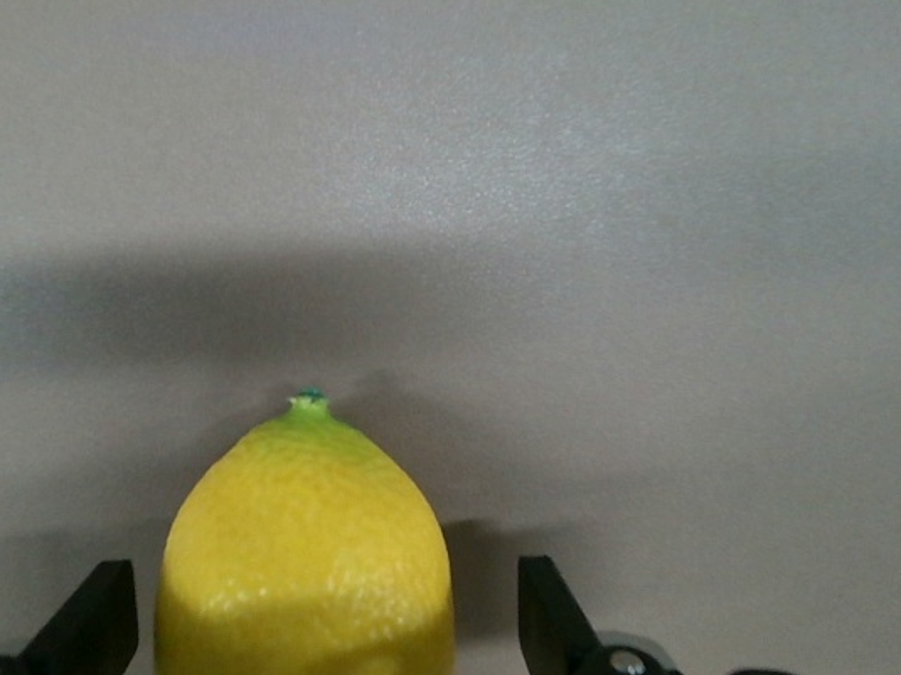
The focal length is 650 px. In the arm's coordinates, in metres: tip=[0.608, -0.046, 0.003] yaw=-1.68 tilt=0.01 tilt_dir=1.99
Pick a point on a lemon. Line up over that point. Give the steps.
Lemon: pixel (305, 615)
Spot straight below the gripper: (328, 567)
Offset right in the picture ~ 0.000 m
Offset up in the picture ~ 0.016 m (measured parallel to the ground, though from here the point appears below the landing spot)
Picture right, in the arm's axes = (cos(yaw), sin(yaw)) = (cos(-1.68), sin(-1.68)) = (-0.109, -0.994)
Picture up, in the arm's axes = (-sin(yaw), cos(yaw)) = (0.994, -0.109)
Move = offset right * picture right + offset up * picture up = 0.000 * (-0.109, -0.994) + 0.016 * (0.994, -0.109) = (0.016, -0.002) m
Target = tip + move = (0.608, -0.046) + (0.016, -0.002) = (0.624, -0.048) m
Distance to move = sqrt(0.016**2 + (-0.002)**2) = 0.016 m
Lined up before the move (within 0.02 m)? 0.016 < 0.02, so yes
